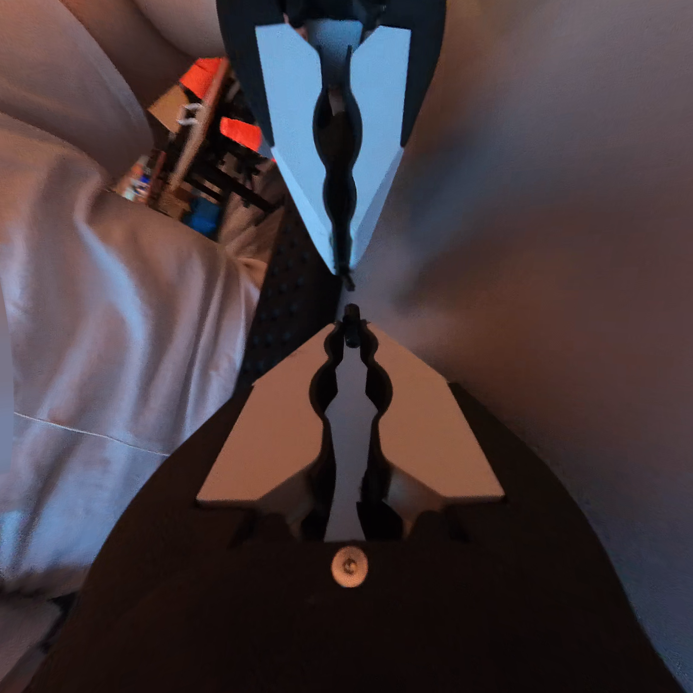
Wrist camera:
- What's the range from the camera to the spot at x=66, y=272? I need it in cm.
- Roughly 24.5 cm from the viewpoint.
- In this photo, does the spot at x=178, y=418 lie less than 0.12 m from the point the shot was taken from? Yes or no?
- no
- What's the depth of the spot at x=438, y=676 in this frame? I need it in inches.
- It's about 1.5 in away.
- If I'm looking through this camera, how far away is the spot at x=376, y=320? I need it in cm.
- Its depth is about 18.3 cm.
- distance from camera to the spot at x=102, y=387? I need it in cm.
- It's about 24.2 cm away.
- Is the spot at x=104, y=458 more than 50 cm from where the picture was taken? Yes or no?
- no
